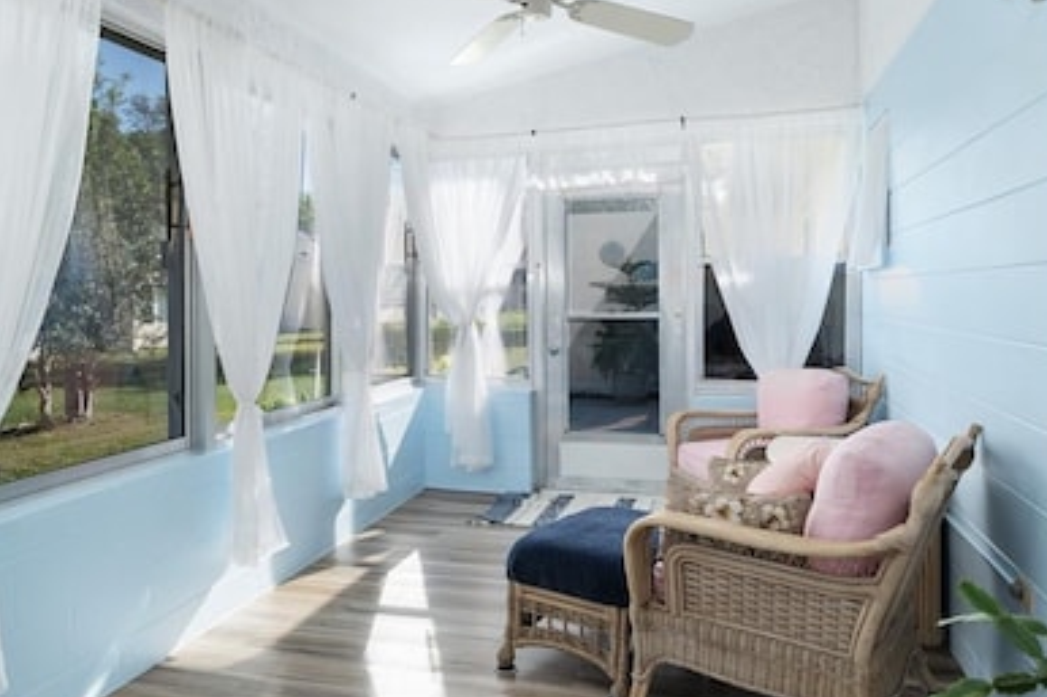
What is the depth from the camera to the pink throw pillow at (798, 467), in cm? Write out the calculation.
Opposite edges: (745, 491), (838, 440)
Actual span across the view ≈ 32.1 cm
Span in the image = sqrt((838 - 745)^2 + (491 - 440)^2) = 106 px
Focal length ≈ 830 px
Distance = focal length * actual span / span in the image = 830 * 32.1 / 106 = 251.3 cm
